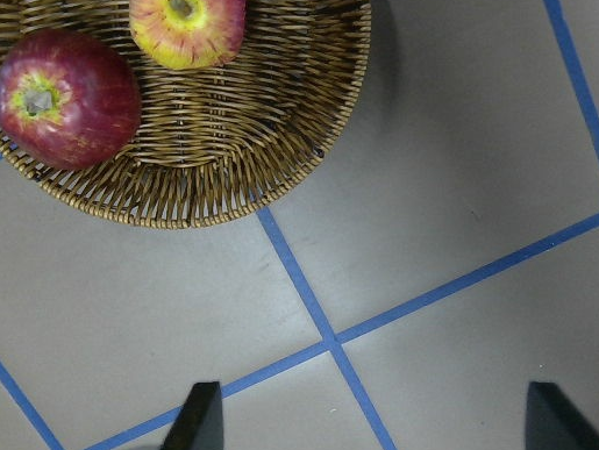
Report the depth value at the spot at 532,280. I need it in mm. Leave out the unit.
405
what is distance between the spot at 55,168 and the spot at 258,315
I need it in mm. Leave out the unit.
174
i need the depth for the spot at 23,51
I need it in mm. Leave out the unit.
292
